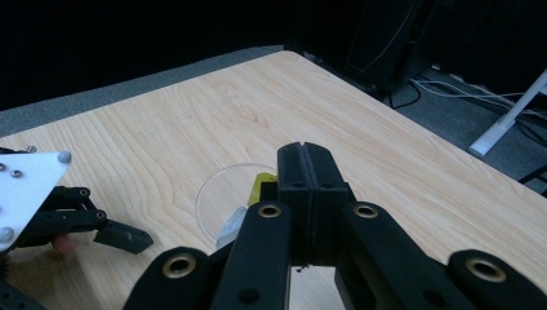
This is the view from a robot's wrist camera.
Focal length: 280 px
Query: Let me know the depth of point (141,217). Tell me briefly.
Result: Point (141,217) lies at roughly 27.0 cm from the camera.
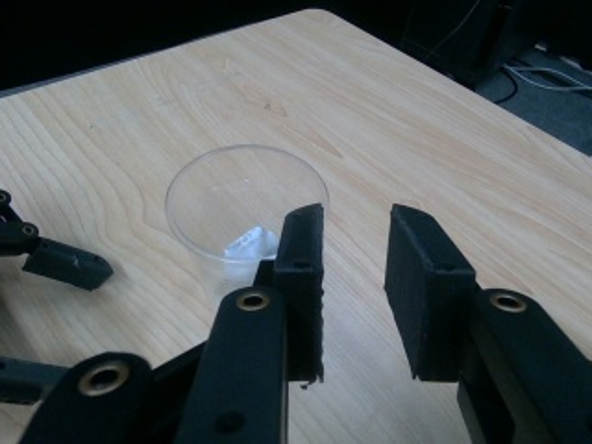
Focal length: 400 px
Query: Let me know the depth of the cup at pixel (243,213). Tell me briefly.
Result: The cup at pixel (243,213) lies at roughly 22.1 cm from the camera.
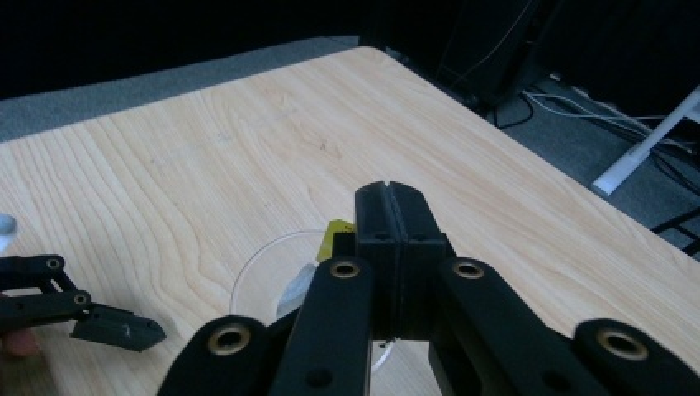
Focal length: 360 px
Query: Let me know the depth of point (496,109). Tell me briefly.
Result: Point (496,109) lies at roughly 161.1 cm from the camera.
